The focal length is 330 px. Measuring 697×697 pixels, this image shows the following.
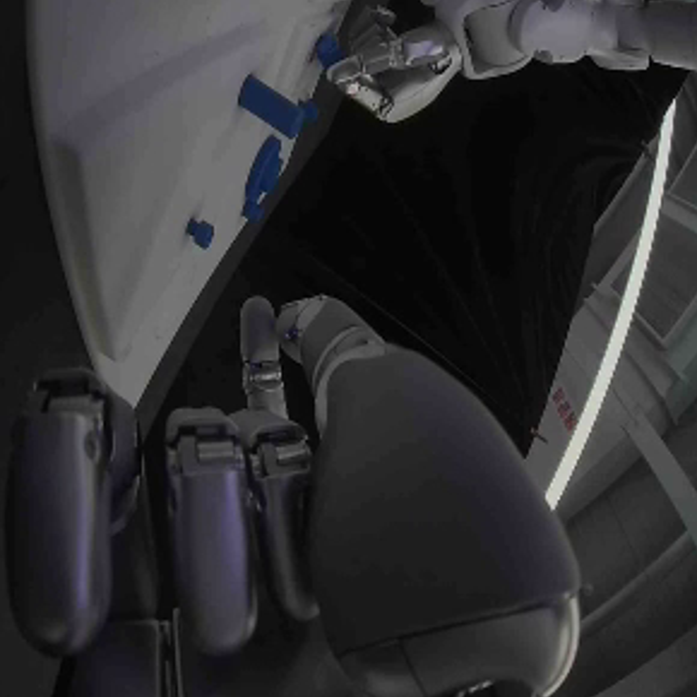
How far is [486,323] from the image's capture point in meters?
1.085

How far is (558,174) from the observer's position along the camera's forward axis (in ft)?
3.371

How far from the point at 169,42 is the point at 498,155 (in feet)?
3.522

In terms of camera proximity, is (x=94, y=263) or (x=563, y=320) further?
(x=563, y=320)

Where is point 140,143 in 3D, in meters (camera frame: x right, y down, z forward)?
(-0.069, -0.057, 0.089)

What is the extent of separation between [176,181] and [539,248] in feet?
4.217

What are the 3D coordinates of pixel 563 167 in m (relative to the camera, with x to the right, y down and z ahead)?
(0.820, -0.566, 1.025)

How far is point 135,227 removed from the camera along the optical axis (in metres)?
0.110

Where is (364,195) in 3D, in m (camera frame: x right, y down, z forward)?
(0.042, -0.321, 0.822)

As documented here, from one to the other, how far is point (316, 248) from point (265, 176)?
1.628 feet

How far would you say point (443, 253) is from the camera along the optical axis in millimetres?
944

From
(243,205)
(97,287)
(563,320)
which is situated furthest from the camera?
(563,320)

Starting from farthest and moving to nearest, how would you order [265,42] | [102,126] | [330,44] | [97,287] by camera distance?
1. [330,44]
2. [265,42]
3. [97,287]
4. [102,126]

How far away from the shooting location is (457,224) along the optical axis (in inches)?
36.87

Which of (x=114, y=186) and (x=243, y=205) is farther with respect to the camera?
(x=243, y=205)

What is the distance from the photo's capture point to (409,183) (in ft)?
2.799

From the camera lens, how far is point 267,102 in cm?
15.8

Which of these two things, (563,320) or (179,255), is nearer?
(179,255)

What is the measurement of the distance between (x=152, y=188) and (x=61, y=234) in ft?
0.132

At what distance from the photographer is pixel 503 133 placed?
91.1 centimetres

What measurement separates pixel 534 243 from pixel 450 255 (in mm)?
415

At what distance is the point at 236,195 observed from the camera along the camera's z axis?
0.273 m

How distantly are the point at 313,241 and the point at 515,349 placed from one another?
86.5cm
